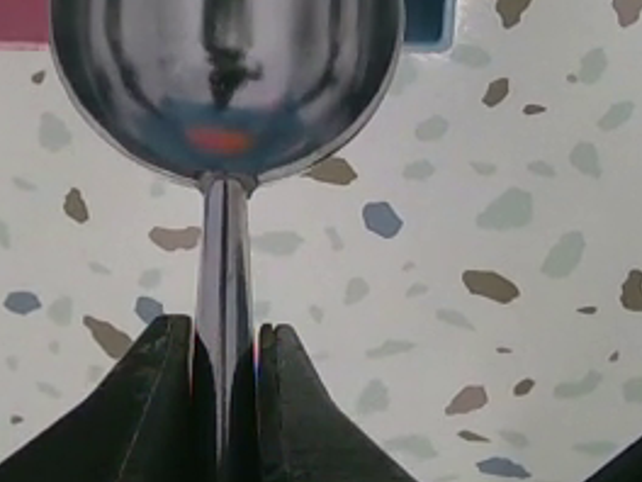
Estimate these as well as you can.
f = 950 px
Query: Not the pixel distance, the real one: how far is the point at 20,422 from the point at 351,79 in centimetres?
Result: Around 33.4cm.
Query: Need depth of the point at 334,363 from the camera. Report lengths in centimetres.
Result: Roughly 36.3cm.
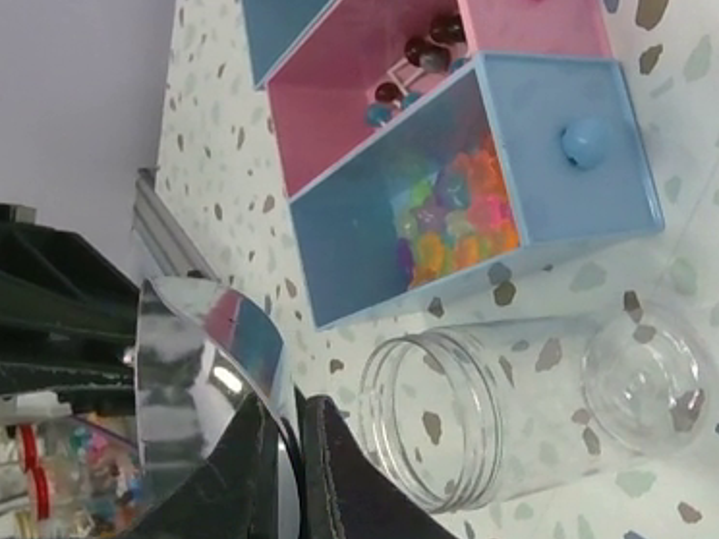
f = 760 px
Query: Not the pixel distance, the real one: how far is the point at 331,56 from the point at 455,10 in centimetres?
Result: Around 6.9cm.
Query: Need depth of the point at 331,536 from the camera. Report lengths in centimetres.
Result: Roughly 7.5cm.
